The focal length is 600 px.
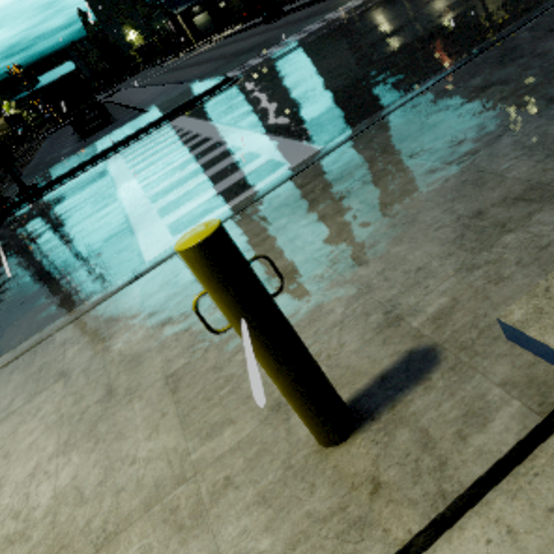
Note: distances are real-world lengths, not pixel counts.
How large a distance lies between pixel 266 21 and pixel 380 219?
4600cm

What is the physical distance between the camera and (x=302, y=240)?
5213 mm

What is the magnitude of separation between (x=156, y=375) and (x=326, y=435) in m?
2.05

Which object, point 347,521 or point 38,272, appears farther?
point 38,272

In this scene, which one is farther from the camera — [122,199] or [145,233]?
[122,199]

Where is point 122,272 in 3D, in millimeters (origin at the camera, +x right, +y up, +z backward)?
(-1944, 101, -8417)

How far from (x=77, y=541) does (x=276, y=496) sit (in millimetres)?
1240

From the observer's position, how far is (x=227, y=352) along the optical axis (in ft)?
14.0

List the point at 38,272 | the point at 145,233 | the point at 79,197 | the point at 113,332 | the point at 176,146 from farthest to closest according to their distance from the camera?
the point at 79,197 → the point at 176,146 → the point at 38,272 → the point at 145,233 → the point at 113,332

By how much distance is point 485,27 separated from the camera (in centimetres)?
943

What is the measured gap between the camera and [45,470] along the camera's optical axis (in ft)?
14.2

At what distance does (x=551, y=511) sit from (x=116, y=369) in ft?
12.2

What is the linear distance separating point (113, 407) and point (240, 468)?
5.52 feet

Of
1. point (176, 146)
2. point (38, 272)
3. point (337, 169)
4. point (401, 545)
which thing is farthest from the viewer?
point (176, 146)

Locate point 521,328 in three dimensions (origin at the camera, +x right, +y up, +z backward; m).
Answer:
(1.10, -0.23, -2.56)

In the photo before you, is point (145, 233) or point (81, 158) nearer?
point (145, 233)

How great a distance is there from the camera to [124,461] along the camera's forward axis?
3863 mm

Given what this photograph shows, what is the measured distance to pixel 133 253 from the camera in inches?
351

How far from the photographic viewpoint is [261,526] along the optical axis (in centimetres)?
275

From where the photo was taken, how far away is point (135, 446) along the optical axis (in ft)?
12.9

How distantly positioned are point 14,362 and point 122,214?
547 cm

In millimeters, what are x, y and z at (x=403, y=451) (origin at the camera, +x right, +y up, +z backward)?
(562, -751, -2596)

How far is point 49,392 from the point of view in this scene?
546cm
